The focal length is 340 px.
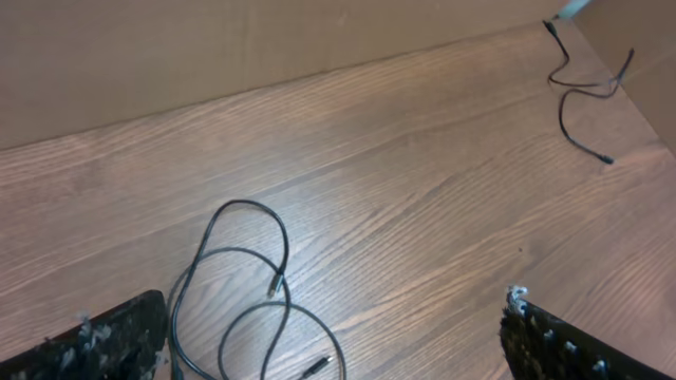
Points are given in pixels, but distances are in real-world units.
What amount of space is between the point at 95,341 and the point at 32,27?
1.258 ft

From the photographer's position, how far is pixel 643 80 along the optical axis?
0.812m

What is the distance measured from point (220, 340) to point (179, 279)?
91 mm

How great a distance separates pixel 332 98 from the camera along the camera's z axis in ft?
1.928

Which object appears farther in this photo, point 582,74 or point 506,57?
point 582,74

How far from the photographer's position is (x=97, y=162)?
447 mm

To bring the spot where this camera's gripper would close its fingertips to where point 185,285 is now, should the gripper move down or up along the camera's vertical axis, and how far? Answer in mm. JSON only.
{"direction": "down", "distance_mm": 84}

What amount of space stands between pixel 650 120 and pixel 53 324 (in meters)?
1.208

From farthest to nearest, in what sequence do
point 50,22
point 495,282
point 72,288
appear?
point 495,282 → point 72,288 → point 50,22

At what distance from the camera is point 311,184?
0.522 meters

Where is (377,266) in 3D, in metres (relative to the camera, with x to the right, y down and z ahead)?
(0.057, 0.112, 0.506)

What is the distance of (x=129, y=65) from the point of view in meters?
0.398

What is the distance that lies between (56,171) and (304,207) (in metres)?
0.320

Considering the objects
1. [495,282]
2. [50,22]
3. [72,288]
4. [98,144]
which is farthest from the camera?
[495,282]

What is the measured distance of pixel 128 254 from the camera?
0.420m

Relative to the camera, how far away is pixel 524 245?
0.594m

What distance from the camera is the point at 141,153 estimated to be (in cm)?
46.7

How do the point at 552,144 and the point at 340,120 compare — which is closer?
the point at 340,120

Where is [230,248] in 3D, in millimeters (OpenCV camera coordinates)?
(-144, 77, 457)

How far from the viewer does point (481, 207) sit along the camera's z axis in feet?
1.959

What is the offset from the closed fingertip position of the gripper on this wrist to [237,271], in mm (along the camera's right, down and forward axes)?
(-133, 73, 354)

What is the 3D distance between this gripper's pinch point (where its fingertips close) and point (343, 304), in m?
0.397

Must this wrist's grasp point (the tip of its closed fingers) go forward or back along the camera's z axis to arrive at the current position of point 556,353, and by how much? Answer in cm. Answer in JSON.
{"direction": "back", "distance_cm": 2.2}

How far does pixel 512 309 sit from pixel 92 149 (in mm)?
526

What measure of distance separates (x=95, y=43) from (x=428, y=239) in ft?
1.626

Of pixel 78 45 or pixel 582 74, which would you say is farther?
pixel 582 74

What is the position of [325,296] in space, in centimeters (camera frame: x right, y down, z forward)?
(-1.8, 14.5, 47.0)
